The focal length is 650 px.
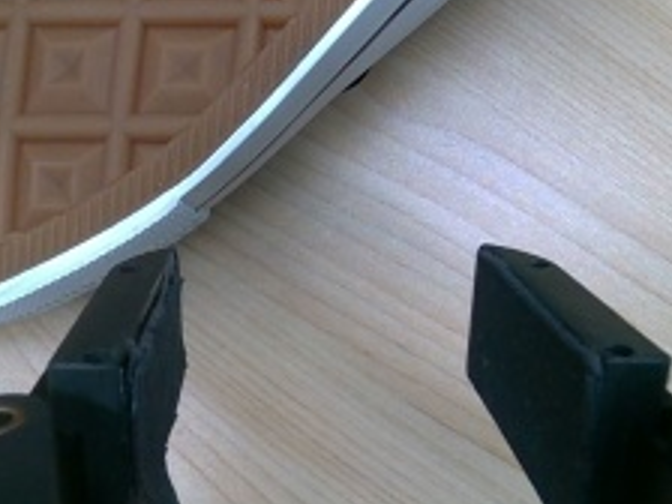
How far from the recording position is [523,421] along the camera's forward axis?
0.090 metres

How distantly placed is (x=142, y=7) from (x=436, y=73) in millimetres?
98

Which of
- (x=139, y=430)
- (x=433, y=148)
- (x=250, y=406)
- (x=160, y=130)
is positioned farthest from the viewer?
(x=433, y=148)

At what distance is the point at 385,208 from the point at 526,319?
4.05 inches

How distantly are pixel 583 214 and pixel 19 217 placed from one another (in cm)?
15.3

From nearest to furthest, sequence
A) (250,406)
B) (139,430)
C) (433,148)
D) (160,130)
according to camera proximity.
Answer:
(139,430)
(160,130)
(250,406)
(433,148)

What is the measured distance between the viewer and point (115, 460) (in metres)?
0.069

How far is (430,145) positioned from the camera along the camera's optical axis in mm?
194

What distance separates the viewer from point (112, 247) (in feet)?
0.404

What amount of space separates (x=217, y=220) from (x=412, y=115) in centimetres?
6.5

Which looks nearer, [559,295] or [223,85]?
[559,295]

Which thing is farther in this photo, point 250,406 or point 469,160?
point 469,160

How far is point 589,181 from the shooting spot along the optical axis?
7.83 inches

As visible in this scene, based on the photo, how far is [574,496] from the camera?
7.8cm

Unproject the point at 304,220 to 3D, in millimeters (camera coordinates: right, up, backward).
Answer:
(-9, 9, -185)

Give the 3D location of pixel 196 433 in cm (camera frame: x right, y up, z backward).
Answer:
(-3.7, -4.8, -17.0)

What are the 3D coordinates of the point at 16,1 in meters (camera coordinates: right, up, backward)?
(-0.066, 0.052, -0.129)

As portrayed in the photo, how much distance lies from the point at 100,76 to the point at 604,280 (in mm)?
147

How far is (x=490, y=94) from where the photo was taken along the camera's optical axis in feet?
0.655

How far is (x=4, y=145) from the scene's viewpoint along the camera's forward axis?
0.127 metres

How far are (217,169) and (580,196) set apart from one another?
0.390 feet

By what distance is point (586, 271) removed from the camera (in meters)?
0.194

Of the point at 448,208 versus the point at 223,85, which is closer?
the point at 223,85
